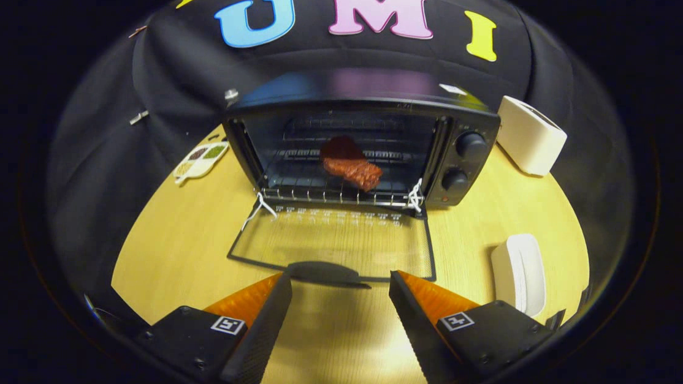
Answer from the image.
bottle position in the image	not in view
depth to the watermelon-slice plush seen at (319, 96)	watermelon-slice plush not found
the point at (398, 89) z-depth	19.1 cm
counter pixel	(185, 242)
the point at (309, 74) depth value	27.9 cm
